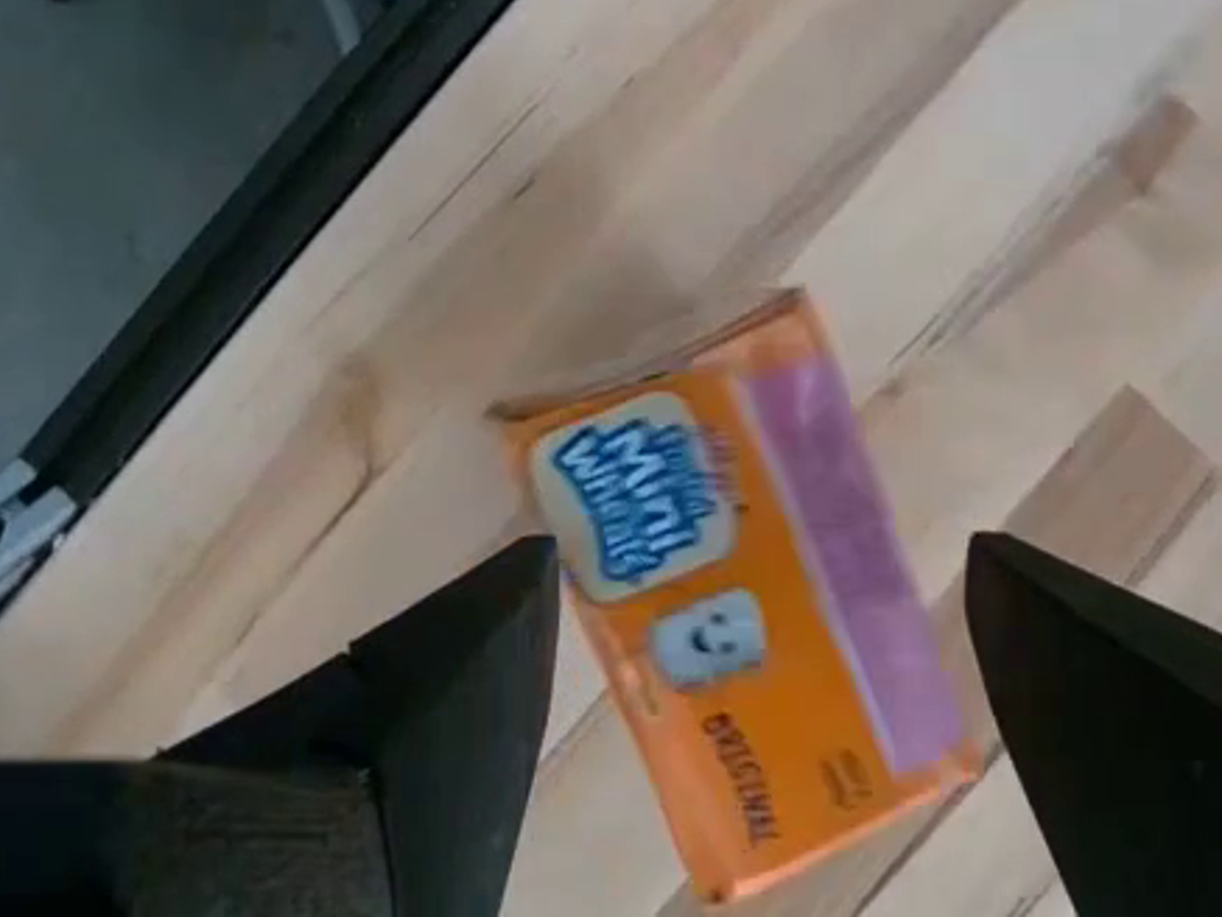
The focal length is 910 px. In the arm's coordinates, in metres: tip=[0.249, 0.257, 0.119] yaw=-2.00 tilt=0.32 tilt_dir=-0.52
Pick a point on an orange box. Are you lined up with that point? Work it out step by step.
Orange box: pixel (692, 465)
Where the gripper would land: (772, 562)
Error right in the image ≈ -0.010 m
Error up in the image ≈ 0.012 m
Image right, in the arm's axes = (cos(yaw), sin(yaw)) = (cos(-2.00), sin(-2.00)) = (-0.416, -0.909)
Image up, in the arm's axes = (-sin(yaw), cos(yaw)) = (0.909, -0.416)
Move = error right * image right + error up * image up = -0.010 * (-0.416, -0.909) + 0.012 * (0.909, -0.416) = (0.015, 0.004) m
Target = tip + move = (0.249, 0.257) + (0.015, 0.004) = (0.264, 0.261) m
Length of the move = sqrt(0.015^2 + 0.004^2) = 0.016 m
Lined up (within 0.02 m)? 0.016 < 0.02, so yes
